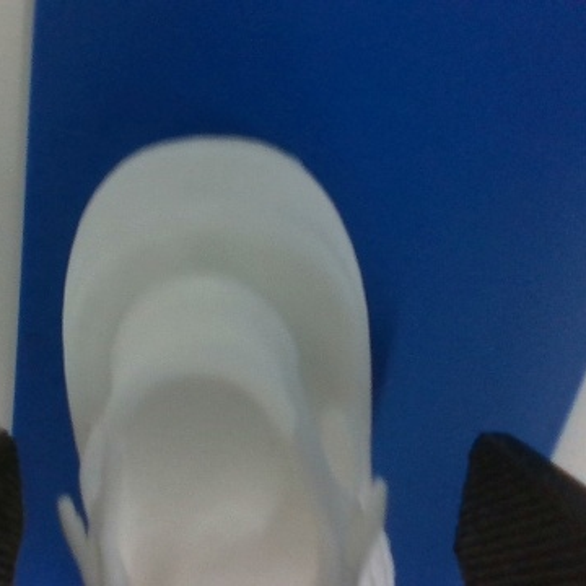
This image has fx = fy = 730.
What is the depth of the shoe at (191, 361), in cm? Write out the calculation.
True span ~ 5.9 cm
Edge pixels: (64, 361), (368, 361)
Span in the image = 368 - 64 = 304 px
Distance = focal length * true span / span in the image = 730 * 5.9 / 304 = 14.2 cm
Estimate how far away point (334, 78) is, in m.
0.124
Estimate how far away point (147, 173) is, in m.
0.132
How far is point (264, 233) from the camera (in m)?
0.133
